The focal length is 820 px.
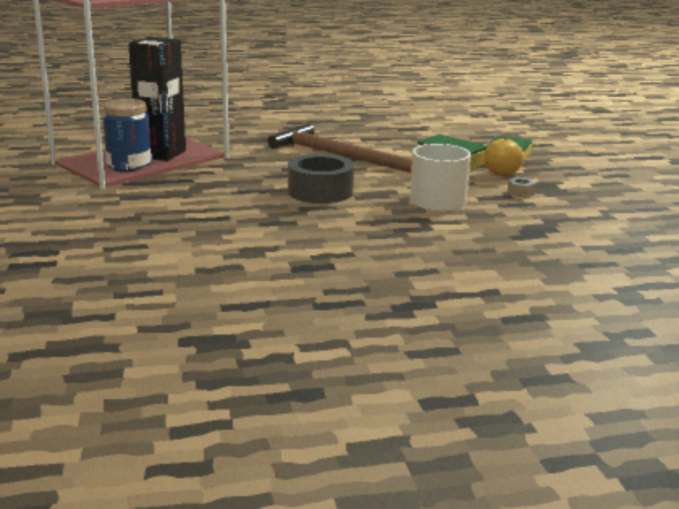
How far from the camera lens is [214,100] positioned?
73.54 inches

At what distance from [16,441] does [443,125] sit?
47.03 inches

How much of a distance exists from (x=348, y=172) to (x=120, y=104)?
404 millimetres

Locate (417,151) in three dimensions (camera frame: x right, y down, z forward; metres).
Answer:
(0.125, -0.165, 1.301)

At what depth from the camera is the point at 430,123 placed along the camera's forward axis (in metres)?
1.731

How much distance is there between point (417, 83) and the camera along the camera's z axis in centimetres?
208.5

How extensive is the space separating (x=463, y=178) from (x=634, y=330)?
15.97 inches

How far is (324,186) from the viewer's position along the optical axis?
127.2 cm

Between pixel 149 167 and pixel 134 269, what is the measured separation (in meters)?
0.394

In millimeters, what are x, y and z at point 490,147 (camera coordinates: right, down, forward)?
(260, -184, 1406)

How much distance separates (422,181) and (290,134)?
385 mm

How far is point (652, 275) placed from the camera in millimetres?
1075

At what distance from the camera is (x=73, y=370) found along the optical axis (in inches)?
32.95

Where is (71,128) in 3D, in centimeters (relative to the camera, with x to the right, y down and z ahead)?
(-53.9, -25.4, 163.6)

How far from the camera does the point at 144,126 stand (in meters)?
1.363

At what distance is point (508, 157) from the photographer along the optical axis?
1.388m

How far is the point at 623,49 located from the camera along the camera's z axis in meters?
2.602
